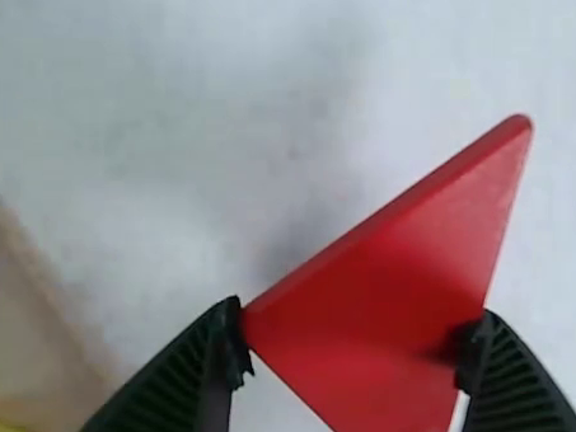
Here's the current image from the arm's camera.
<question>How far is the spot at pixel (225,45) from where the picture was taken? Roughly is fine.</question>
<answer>~154 millimetres</answer>
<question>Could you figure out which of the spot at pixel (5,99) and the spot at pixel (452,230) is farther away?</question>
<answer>the spot at pixel (5,99)</answer>
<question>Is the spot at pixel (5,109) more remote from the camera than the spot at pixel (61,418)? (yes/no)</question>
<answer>no</answer>
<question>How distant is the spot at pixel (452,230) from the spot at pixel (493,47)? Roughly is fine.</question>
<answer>~63 millimetres</answer>
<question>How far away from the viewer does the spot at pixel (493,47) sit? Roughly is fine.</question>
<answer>~150 millimetres</answer>
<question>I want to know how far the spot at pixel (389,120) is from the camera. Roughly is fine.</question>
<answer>~159 millimetres</answer>
